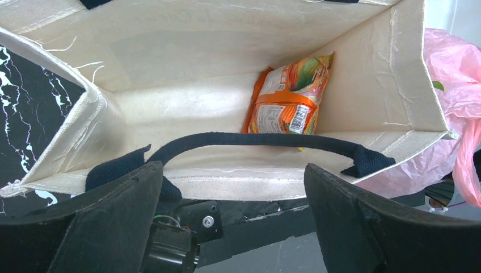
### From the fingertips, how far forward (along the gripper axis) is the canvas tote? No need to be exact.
About 200 mm

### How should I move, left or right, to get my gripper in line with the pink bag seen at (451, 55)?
Right

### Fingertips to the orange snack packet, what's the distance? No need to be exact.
About 235 mm

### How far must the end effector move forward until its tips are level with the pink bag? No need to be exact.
About 187 mm

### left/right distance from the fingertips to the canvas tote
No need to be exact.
Left 84 mm

